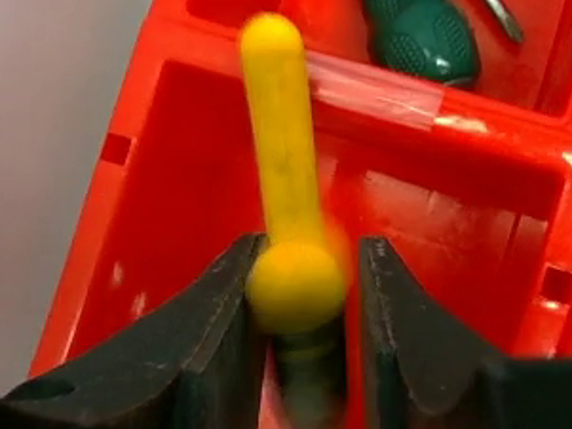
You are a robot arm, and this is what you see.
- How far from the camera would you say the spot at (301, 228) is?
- 124 millimeters
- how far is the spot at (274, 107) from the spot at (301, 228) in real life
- 21 millimeters
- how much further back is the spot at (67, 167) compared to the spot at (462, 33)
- 37 millimeters
